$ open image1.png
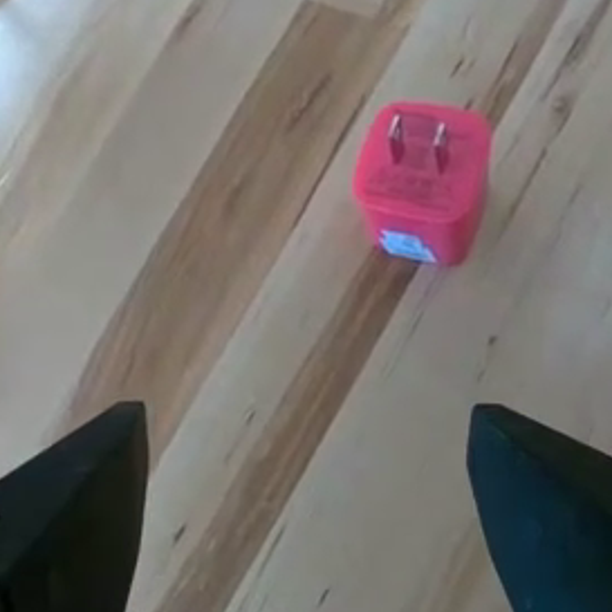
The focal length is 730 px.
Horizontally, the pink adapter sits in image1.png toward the right.
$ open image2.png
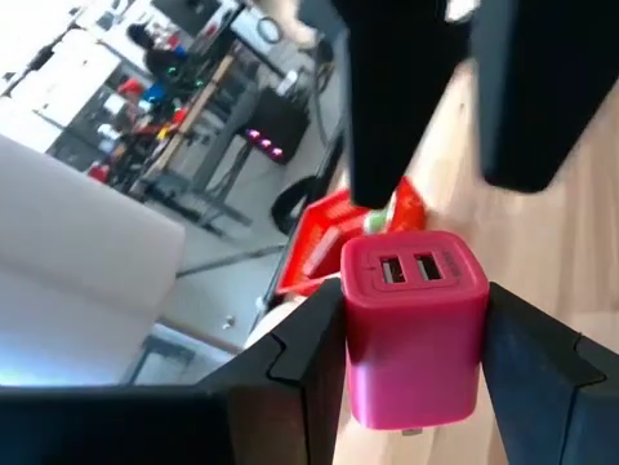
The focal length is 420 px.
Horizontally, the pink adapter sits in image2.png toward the right.
